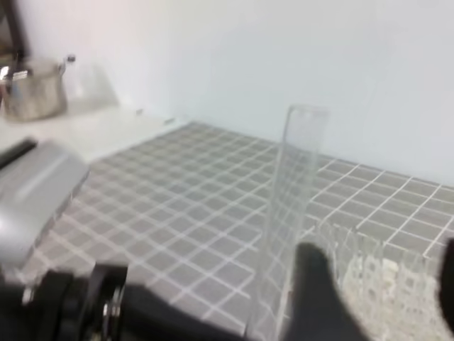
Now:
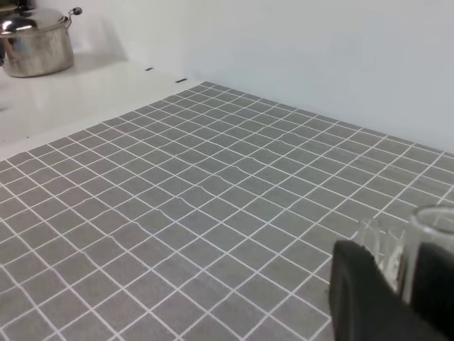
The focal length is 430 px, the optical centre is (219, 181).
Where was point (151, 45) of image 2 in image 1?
[140, 89]
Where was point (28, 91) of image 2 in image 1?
[22, 134]
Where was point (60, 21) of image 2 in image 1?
[55, 68]
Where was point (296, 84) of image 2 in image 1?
[275, 120]
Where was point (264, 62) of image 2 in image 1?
[246, 102]
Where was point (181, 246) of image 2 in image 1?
[165, 268]
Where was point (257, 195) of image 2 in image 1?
[239, 220]
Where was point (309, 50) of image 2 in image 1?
[285, 88]
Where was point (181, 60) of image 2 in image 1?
[169, 102]
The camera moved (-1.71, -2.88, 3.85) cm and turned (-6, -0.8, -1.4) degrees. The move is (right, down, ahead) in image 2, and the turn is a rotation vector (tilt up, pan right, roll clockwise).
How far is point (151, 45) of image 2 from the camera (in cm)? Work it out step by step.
Match in image 1: (140, 89)
Lens distortion: small
With the camera's turn undone = (140, 89) rotated by (6, 0.8, 1.4) degrees = (147, 39)
Disparity in y = 39 - 45 = -6 px, too small to triangulate
Estimated depth ≈ 115.3 cm
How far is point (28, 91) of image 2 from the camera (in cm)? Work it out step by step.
Match in image 1: (22, 134)
Lens distortion: small
With the camera's turn undone = (22, 134) rotated by (6, 0.8, 1.4) degrees = (28, 83)
Disparity in y = 83 - 91 = -8 px, too small to triangulate
Estimated depth ≈ 105.6 cm
